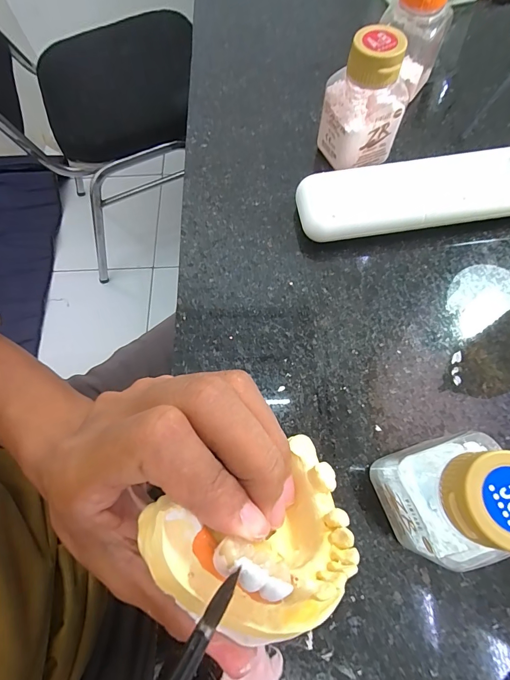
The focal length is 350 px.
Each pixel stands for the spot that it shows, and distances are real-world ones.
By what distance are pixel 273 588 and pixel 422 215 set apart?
20.6 cm

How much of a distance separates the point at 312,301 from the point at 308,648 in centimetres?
16.9

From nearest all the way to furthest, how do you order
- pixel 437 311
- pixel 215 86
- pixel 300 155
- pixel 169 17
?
1. pixel 437 311
2. pixel 300 155
3. pixel 215 86
4. pixel 169 17

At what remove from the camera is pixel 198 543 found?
0.106m

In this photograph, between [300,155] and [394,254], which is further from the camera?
[300,155]

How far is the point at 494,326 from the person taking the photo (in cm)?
20.2

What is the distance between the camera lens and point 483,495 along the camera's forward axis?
0.107m

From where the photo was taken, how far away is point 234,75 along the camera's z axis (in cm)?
29.6

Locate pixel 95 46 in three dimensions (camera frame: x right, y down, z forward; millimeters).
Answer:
(-400, -737, 873)

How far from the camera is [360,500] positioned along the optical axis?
17.1cm

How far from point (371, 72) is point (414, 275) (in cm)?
11.5

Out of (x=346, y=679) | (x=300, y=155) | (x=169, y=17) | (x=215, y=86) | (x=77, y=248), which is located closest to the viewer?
(x=346, y=679)

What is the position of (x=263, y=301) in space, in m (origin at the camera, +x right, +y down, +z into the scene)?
(0.005, -0.024, 0.213)

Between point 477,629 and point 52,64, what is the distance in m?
1.259

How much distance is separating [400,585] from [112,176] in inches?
35.61

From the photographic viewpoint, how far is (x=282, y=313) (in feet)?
0.689

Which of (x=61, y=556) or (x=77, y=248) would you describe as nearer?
(x=61, y=556)

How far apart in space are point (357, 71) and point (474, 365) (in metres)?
0.177

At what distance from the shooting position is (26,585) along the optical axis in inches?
10.01

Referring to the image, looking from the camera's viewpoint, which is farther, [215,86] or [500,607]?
[215,86]

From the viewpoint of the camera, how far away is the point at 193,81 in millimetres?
289

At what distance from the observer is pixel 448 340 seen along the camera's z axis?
0.657 ft

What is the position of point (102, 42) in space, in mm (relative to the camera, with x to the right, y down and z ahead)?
(-383, -746, 872)
